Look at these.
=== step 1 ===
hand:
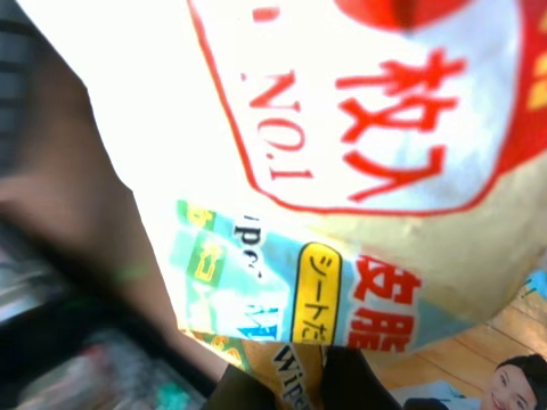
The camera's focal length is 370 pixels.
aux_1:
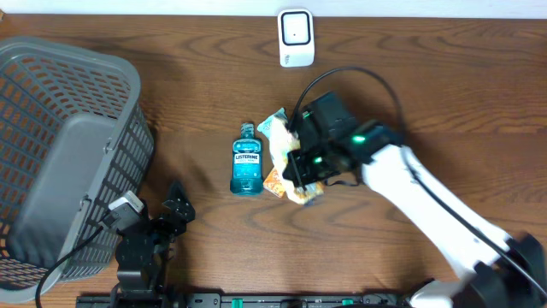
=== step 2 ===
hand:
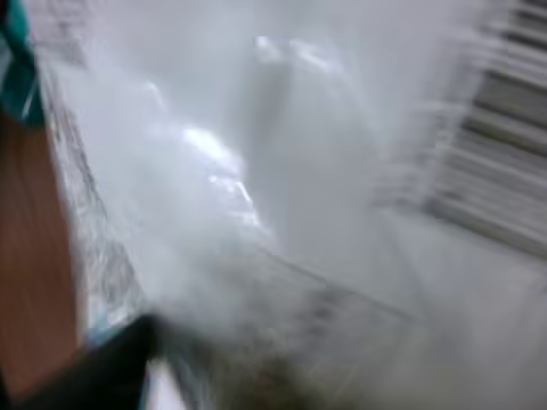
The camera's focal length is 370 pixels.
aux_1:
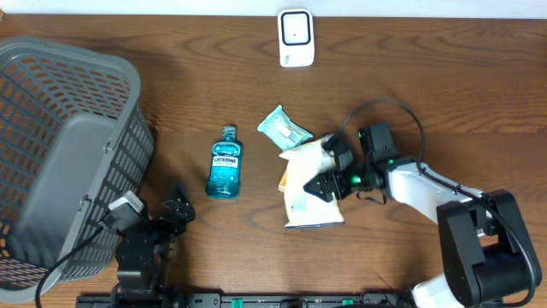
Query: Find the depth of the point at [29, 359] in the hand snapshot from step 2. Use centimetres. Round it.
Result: 25 cm
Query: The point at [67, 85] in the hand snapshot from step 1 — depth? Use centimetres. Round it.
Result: 36 cm
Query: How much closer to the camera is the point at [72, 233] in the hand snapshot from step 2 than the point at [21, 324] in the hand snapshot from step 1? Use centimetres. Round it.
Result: 12 cm
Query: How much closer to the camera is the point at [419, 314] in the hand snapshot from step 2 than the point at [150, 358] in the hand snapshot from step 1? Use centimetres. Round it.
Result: 26 cm
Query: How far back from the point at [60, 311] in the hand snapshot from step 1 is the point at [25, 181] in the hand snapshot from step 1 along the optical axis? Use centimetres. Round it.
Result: 8 cm
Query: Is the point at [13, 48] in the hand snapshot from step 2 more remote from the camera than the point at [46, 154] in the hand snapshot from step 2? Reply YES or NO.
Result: NO
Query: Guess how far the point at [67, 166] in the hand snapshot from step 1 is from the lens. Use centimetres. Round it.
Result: 39 cm
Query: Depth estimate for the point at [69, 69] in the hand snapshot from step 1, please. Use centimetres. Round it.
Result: 35 cm
